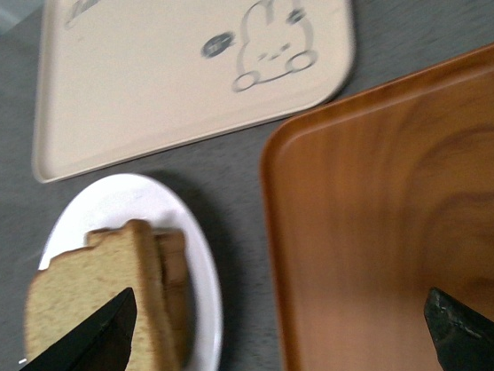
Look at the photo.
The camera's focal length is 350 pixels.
Operator: Which side should I shove the plate at (117, 199) from, left or right, so it slides out of the frame across the more distant side edge?
Robot: Left.
Operator: Which side of the photo is the orange tray at (395, 184) not on, right or left?
Robot: Left.
Operator: Which side should I shove the plate at (117, 199) from, right or left, so it slides out of the frame across the closer side edge?
Robot: Right.
